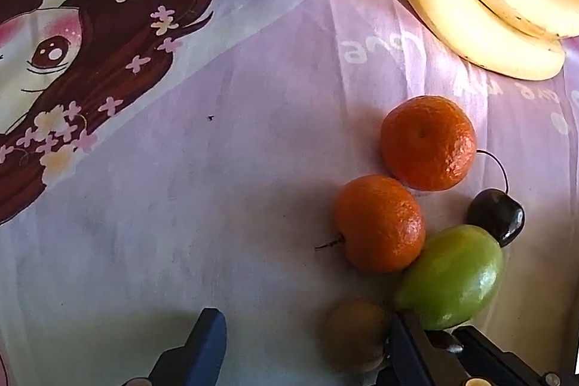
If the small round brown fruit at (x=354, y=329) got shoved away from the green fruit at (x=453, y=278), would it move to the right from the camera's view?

no

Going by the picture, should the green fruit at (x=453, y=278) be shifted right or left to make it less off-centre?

left

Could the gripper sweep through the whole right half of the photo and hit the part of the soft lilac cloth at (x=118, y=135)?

no

